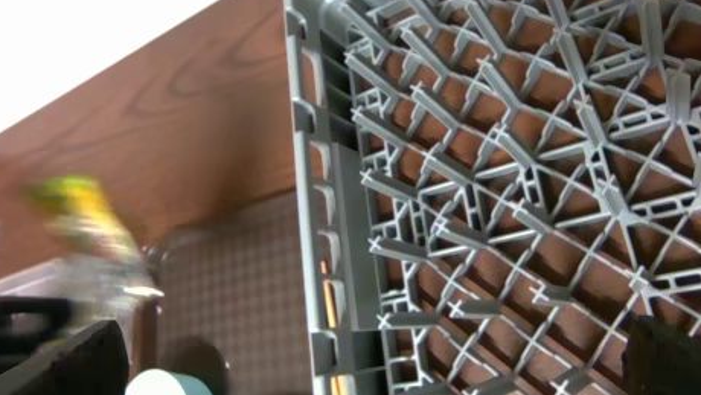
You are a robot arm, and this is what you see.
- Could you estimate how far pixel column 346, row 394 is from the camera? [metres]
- Its depth is about 0.069 metres.
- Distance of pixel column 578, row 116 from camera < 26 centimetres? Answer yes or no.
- No.
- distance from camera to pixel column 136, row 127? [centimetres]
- About 72.3 centimetres from the camera.
